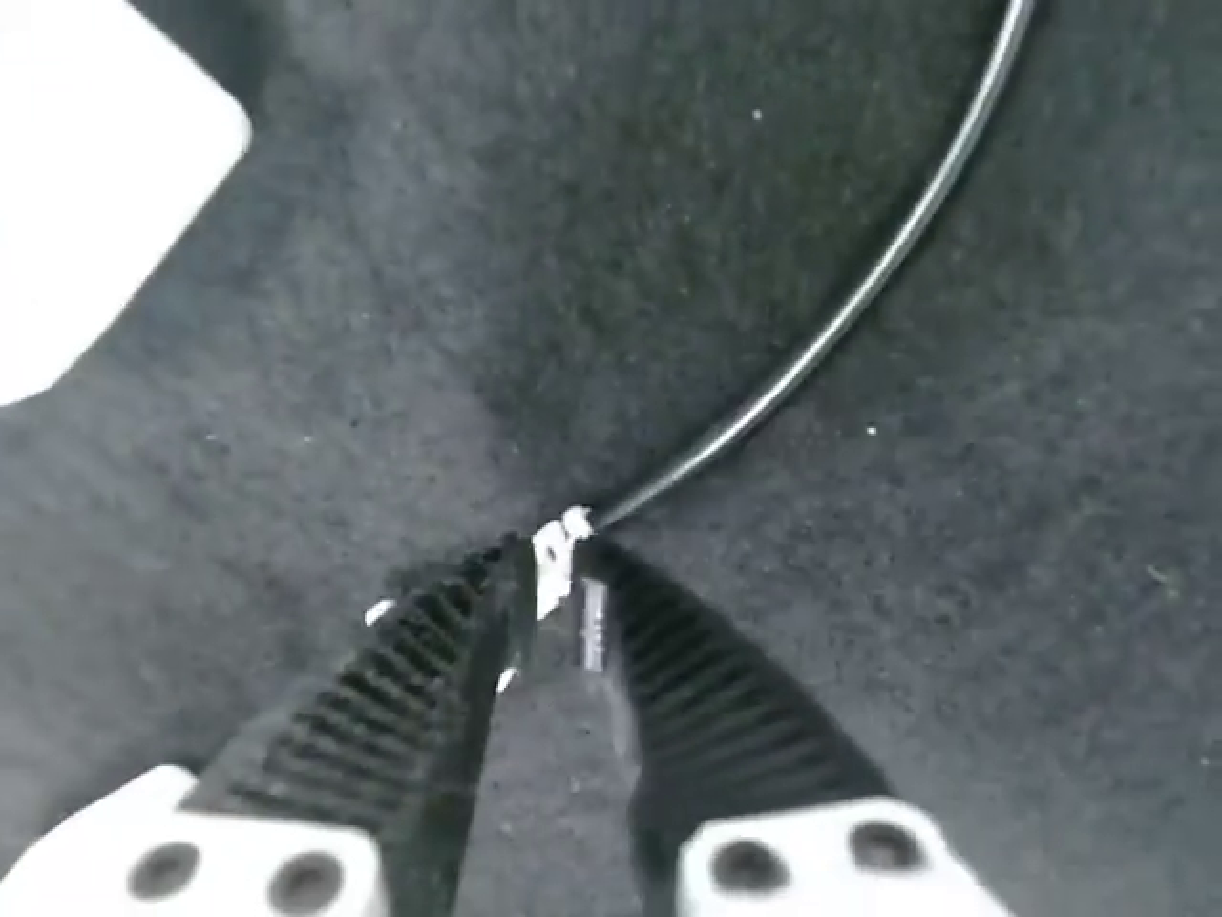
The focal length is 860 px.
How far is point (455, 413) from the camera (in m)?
0.124
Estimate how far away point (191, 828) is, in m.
0.077
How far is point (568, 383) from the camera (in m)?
0.120
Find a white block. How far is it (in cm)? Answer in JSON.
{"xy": [77, 190], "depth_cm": 10.7}
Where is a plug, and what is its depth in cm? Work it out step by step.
Position in the image: (562, 551)
Endpoints: (536, 604), (572, 509)
Apparent span = √((572 − 536)² + (604 − 509)²) = 102 px
Actual span ≈ 1.5 cm
Distance from the camera = focal length × actual span ÷ apparent span = 860 × 1.5 ÷ 102 = 12.6 cm
